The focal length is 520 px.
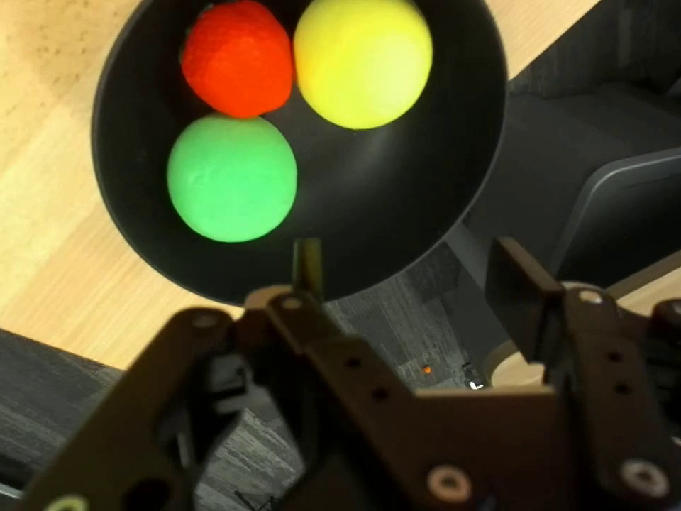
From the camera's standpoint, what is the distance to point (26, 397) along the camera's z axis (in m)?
1.55

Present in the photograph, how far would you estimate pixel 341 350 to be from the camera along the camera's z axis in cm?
9.6

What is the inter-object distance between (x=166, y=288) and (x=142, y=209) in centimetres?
11.0

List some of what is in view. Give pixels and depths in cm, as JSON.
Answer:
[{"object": "black bowl", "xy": [371, 195], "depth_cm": 28.1}, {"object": "light-wood table", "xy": [17, 256], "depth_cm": 27.2}]

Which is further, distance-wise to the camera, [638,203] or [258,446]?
[258,446]

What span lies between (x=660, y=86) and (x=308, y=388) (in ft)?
5.60

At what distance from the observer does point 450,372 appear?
220.8 cm

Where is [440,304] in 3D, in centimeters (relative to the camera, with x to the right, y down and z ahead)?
(36.2, 17.8, 188.5)

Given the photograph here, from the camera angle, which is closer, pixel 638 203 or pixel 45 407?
pixel 638 203

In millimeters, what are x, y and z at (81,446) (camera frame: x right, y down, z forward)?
(-39, 29, 78)

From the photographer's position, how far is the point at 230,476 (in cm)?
225.0

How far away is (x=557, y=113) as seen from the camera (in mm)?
1267

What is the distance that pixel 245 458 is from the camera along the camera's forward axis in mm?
2180

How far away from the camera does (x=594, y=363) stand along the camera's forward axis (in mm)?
92

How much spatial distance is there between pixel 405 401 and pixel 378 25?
0.15 meters

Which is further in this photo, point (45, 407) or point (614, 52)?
point (45, 407)

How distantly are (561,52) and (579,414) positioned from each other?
4.694 ft

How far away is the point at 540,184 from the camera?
1.21 meters
